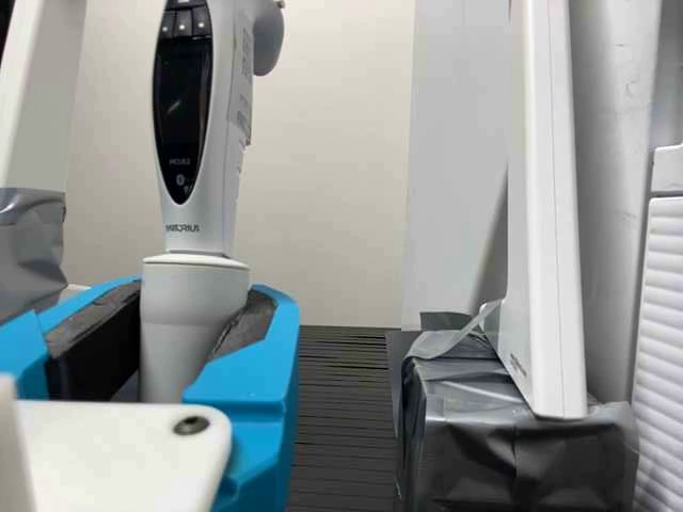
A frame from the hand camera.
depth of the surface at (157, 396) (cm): 11.1
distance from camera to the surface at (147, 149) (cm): 87.7
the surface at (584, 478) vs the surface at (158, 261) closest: surface at (158, 261)
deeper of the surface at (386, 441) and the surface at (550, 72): surface at (386, 441)
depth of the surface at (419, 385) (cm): 22.8
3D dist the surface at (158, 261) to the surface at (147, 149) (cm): 85.6
